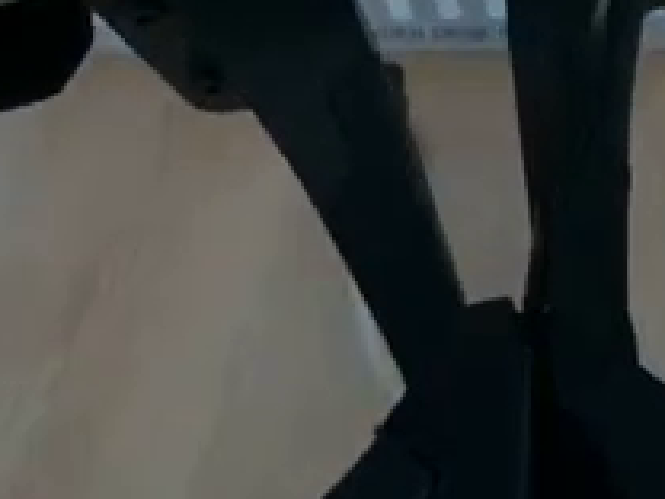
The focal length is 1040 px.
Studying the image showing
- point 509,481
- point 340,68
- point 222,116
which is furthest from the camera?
point 222,116

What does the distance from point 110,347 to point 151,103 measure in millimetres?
93

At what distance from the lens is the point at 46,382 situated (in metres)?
0.274

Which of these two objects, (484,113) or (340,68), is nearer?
(340,68)

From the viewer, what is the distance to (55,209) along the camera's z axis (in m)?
0.316

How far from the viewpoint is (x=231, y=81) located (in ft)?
0.442

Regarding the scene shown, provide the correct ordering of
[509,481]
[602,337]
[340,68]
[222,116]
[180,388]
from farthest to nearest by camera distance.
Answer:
[222,116]
[180,388]
[340,68]
[602,337]
[509,481]

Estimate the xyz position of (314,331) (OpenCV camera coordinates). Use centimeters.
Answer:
(-0.4, 2.0, 26.2)

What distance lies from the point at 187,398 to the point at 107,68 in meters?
0.141

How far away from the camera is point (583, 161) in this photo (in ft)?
0.417

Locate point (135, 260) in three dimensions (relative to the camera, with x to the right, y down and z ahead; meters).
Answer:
(-0.053, 0.003, 0.294)

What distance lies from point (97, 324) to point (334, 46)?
16.9 cm

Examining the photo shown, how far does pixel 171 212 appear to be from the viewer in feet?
0.995

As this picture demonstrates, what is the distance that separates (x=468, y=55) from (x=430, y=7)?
0.019 m

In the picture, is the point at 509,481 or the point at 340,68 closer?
the point at 509,481

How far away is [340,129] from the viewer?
13.3cm

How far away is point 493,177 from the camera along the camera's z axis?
10.98 inches

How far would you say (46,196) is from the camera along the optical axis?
32.1 centimetres

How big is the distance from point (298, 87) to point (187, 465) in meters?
0.136

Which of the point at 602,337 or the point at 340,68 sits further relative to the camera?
the point at 340,68

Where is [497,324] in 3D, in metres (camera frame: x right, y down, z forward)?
(0.016, 0.007, 0.099)

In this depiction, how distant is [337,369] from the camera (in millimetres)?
253
